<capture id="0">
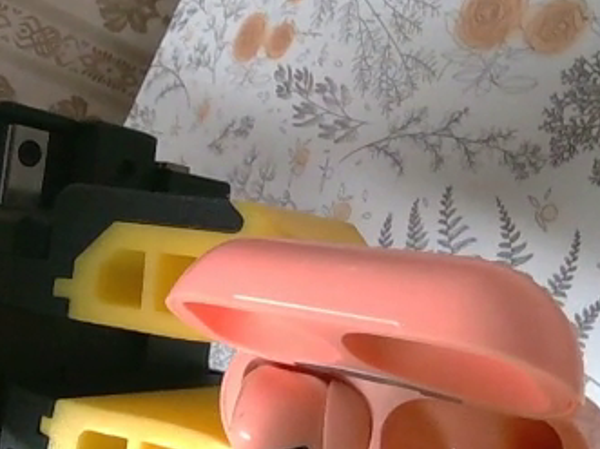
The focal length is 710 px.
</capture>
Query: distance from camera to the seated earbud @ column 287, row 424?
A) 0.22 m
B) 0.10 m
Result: B
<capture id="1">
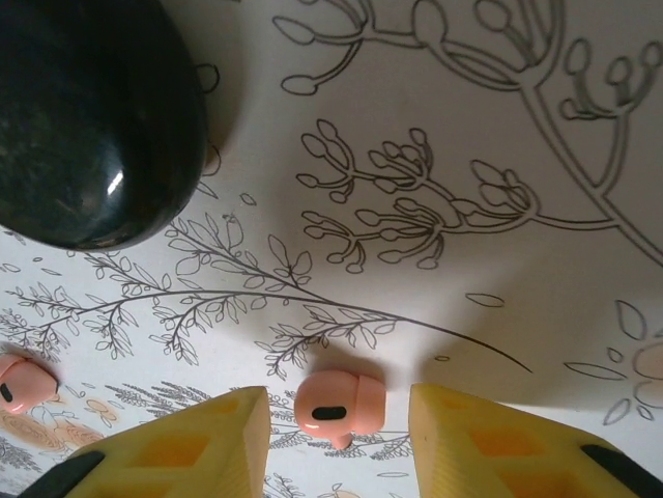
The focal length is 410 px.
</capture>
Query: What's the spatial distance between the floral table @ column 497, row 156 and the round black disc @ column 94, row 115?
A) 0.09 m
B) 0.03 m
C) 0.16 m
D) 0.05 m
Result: D
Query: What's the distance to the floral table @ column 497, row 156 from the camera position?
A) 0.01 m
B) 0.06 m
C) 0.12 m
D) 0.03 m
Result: B
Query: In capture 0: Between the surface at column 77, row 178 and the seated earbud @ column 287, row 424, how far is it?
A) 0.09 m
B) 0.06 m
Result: A
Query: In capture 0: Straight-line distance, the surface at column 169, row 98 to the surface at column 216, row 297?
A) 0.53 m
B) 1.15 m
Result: A
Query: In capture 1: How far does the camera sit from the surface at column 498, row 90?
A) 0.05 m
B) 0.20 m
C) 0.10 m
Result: A
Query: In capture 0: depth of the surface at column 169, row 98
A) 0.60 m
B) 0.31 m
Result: A
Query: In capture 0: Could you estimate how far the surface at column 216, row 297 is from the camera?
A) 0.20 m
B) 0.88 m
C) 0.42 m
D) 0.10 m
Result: D
